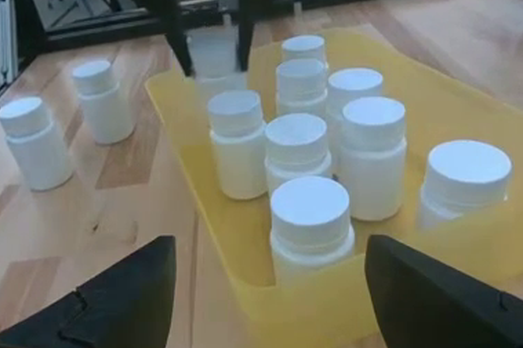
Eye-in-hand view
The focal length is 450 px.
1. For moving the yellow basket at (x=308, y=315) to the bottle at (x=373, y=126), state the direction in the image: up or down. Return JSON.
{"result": "up"}
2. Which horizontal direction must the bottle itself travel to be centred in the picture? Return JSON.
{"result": "left"}
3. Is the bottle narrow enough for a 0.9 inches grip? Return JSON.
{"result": false}
